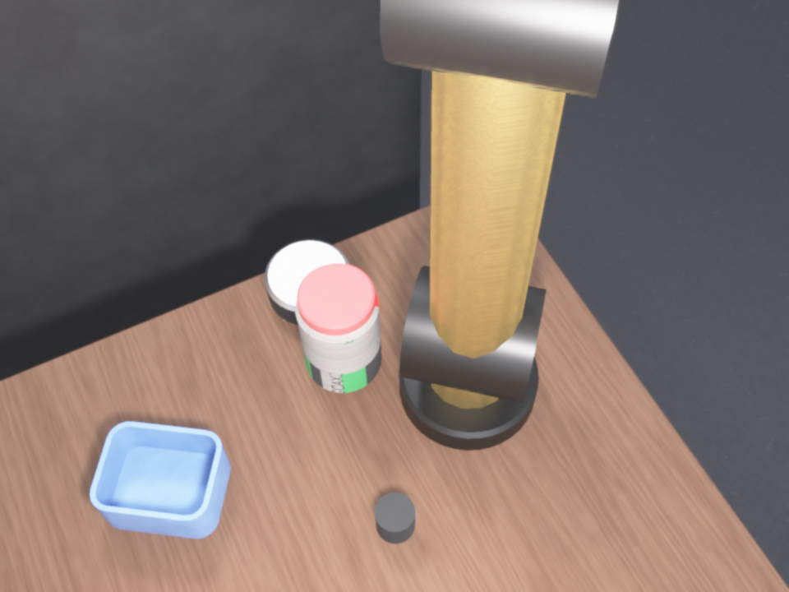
Please tell me the depth of the cylinder at pixel (x=394, y=518) as seen from the camera. Answer in a sentence. -> The z-distance from the camera to the cylinder at pixel (x=394, y=518) is 31.0 in.
Please tell me the depth of the tray at pixel (x=161, y=479) as seen from the camera. Answer in a sentence. -> The z-distance from the camera to the tray at pixel (x=161, y=479) is 33.1 in.
Please tell me the depth of the jar at pixel (x=339, y=327) as seen from the camera. Answer in a sentence. -> The z-distance from the camera to the jar at pixel (x=339, y=327) is 30.9 in.
Please tell me the depth of the spot at pixel (x=216, y=487) as seen from the camera. Answer in a sentence. -> The z-distance from the camera to the spot at pixel (x=216, y=487) is 31.6 in.
Please tell me the depth of the spot at pixel (x=567, y=218) as seen from the camera. Answer in a sentence. -> The z-distance from the camera to the spot at pixel (x=567, y=218) is 69.4 in.
Please tell me the depth of the spot at pixel (x=514, y=358) as seen from the camera. Answer in a sentence. -> The z-distance from the camera to the spot at pixel (x=514, y=358) is 29.4 in.
please estimate depth for the spot at pixel (x=426, y=89)
Answer in a sentence. -> Looking through the camera, the spot at pixel (x=426, y=89) is about 76.6 in away.
Tell me which of the spot at pixel (x=715, y=263) and the spot at pixel (x=382, y=491) is more distant from the lens. Answer in a sentence. -> Of the pair the spot at pixel (x=715, y=263) and the spot at pixel (x=382, y=491), the one farther out is the spot at pixel (x=715, y=263).
